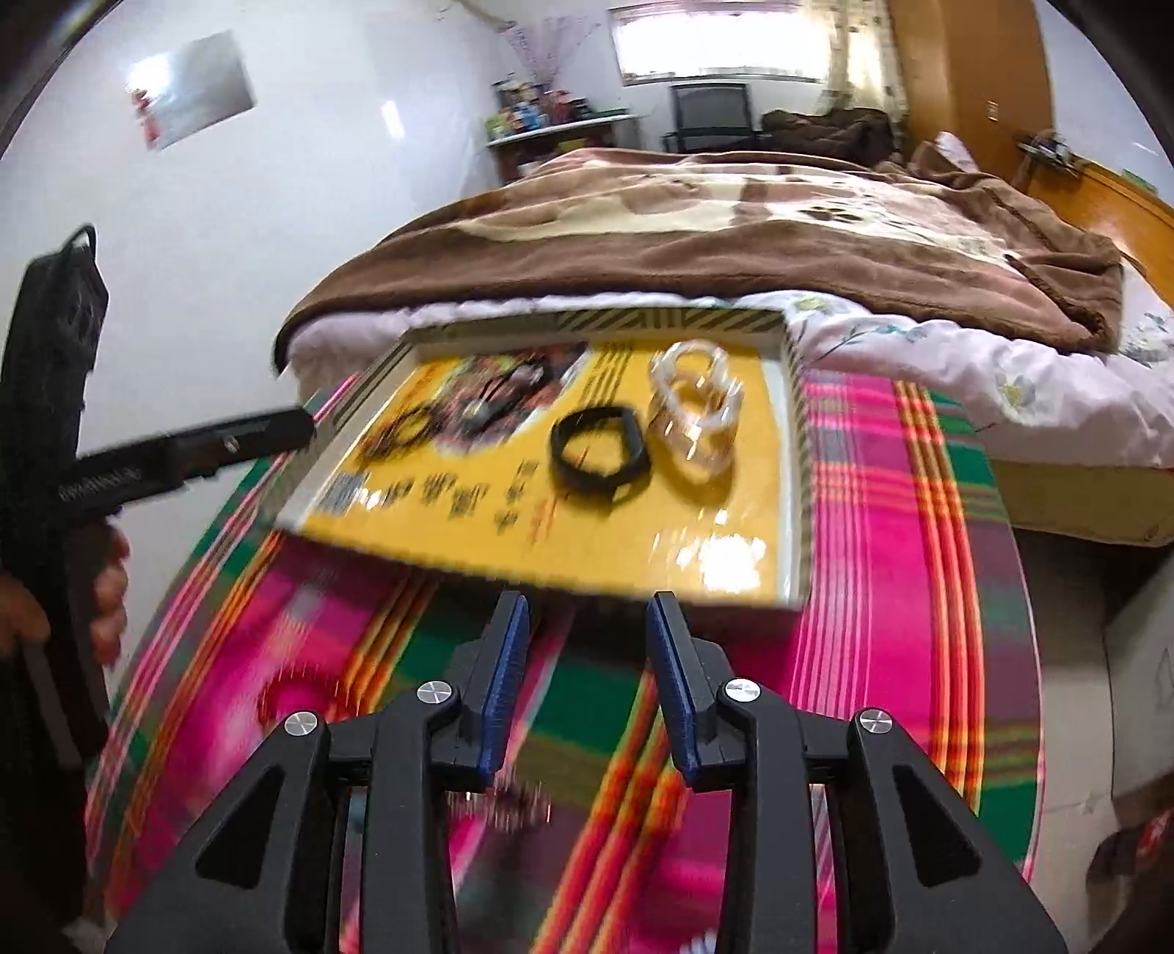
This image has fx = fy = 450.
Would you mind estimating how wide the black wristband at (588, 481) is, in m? Close to 0.050 m.
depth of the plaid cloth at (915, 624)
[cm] That's 15.5 cm.
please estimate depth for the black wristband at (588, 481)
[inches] Around 9.1 in.
